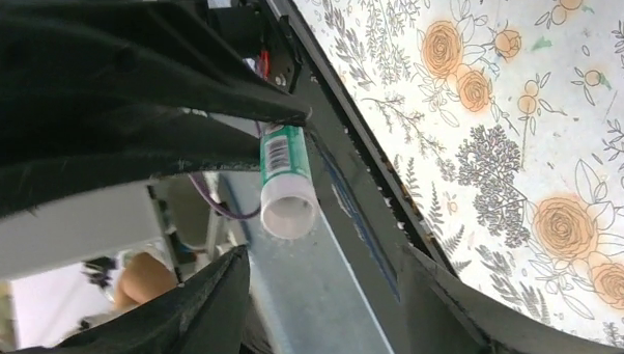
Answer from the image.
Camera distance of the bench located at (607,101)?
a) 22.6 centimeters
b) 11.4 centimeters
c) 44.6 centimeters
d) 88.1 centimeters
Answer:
a
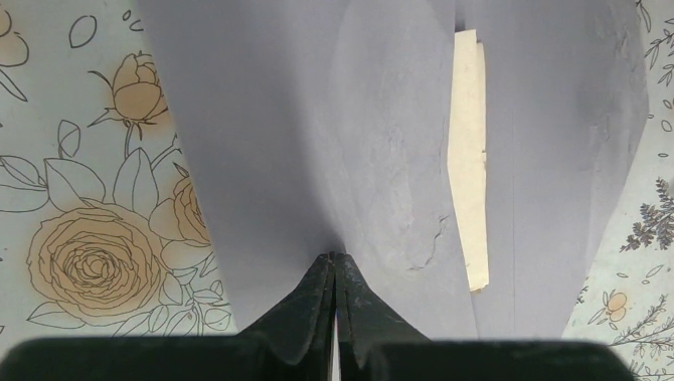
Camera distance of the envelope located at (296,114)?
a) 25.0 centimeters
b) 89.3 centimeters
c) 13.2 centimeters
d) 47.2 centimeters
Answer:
c
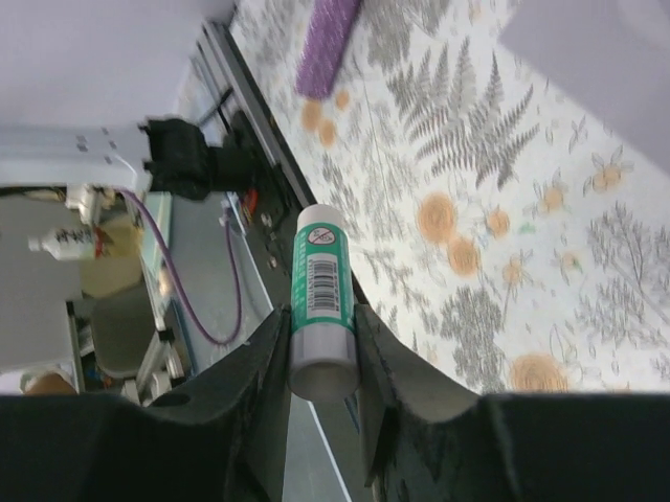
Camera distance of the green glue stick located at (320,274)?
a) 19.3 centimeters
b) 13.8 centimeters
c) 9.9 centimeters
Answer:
b
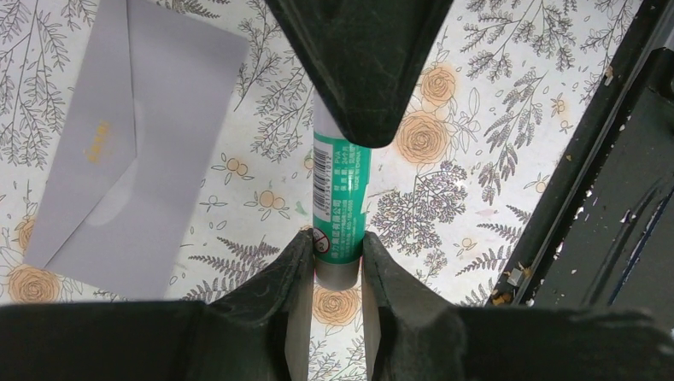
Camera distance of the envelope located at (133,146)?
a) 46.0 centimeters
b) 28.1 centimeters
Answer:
b
